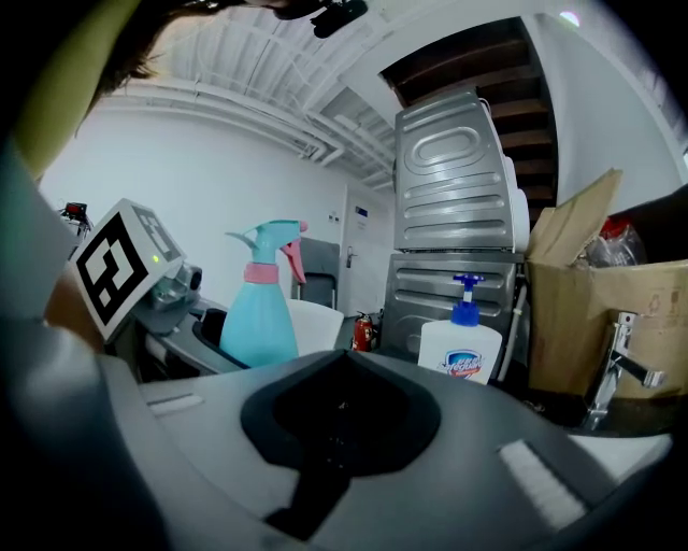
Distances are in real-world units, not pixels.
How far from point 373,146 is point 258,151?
53.13 inches

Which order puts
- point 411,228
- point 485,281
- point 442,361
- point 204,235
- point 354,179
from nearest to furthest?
point 442,361 < point 485,281 < point 411,228 < point 204,235 < point 354,179

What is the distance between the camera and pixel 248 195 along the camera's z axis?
146.1 cm

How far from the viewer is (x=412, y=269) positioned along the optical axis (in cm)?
64.2

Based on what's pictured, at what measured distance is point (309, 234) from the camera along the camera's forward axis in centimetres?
195.9

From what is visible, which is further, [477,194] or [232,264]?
[232,264]

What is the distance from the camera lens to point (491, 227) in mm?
423

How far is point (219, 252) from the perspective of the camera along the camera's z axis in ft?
4.374

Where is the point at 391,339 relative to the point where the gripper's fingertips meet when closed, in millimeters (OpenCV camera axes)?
(211, 250, 582)

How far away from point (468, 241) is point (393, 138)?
207.3 centimetres

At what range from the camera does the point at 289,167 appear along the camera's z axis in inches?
67.32

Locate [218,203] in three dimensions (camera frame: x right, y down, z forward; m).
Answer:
(-1.250, -0.669, 1.283)

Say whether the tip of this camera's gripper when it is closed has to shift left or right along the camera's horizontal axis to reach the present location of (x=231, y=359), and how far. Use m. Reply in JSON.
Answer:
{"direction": "left", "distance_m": 0.078}

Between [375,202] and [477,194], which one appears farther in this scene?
[375,202]

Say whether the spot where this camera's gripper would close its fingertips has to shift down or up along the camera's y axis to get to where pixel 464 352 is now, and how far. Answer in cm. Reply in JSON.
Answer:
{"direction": "down", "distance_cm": 2.6}

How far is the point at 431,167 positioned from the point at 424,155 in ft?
0.264

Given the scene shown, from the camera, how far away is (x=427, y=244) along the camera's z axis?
0.593m

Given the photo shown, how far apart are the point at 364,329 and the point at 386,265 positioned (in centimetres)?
210.6

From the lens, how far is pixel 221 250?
134.6 cm

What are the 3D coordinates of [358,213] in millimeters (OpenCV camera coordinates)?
(188, -923, 2472)

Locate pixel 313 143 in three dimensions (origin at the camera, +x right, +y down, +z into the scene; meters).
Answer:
(-0.385, -1.493, 1.583)

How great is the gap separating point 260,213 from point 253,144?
83.4 centimetres

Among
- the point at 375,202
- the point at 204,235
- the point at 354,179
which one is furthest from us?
the point at 375,202

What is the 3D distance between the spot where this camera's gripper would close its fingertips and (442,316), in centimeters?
57.2

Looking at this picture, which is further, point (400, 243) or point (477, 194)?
point (400, 243)

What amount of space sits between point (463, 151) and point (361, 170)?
7.493 ft

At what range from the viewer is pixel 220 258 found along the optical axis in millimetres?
1343
